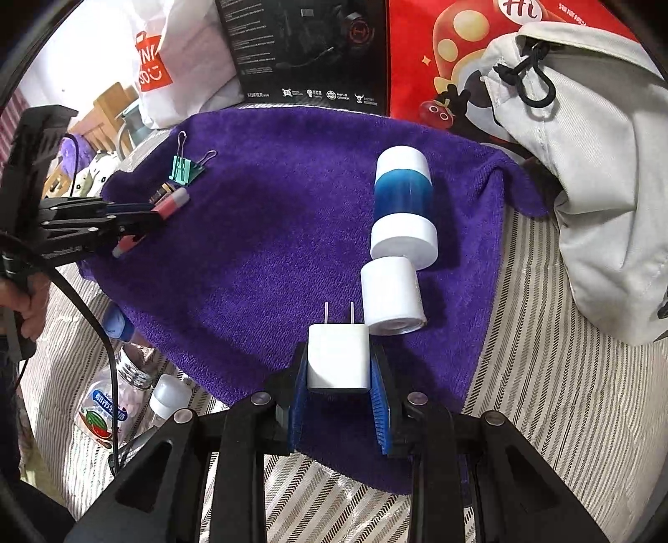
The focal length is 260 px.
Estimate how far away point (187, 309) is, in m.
0.15
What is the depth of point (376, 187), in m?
0.14
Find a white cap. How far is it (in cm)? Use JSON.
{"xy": [167, 401], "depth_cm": 10.9}
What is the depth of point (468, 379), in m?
0.09
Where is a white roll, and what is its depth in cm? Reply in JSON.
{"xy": [390, 297], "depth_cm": 11.1}
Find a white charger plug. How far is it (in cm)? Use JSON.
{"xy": [338, 359], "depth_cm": 10.4}
